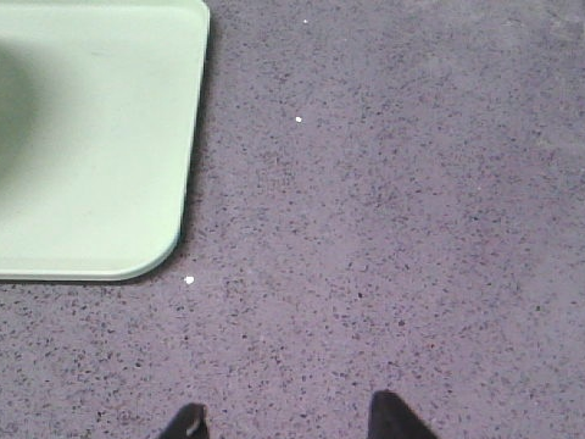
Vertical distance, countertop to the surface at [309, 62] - 0.0 cm
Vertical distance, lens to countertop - 27.4 cm
